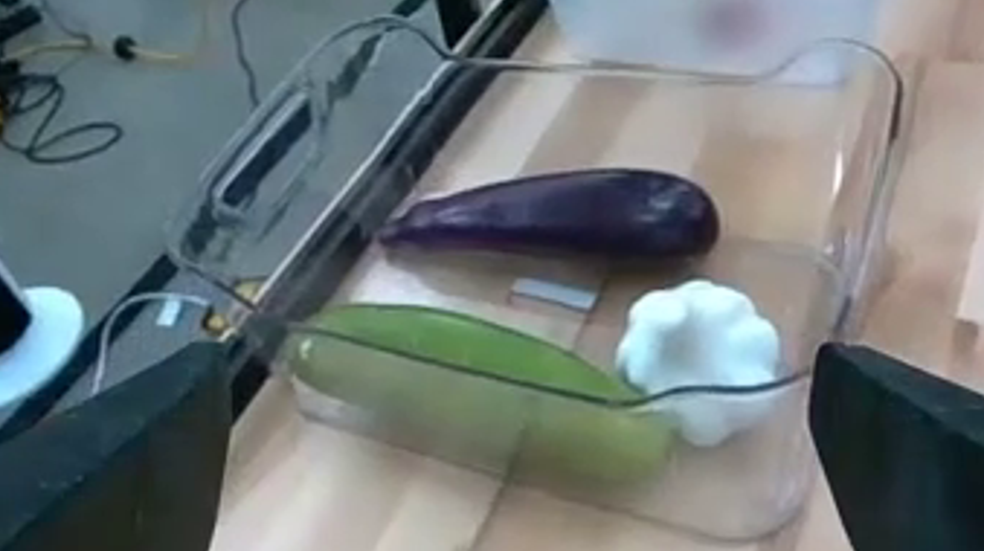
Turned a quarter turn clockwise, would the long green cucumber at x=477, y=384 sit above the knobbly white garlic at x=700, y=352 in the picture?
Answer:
Yes
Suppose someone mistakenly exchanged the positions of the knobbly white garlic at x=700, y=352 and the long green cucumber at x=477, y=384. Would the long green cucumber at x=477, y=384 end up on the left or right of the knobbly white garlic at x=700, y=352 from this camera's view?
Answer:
Right
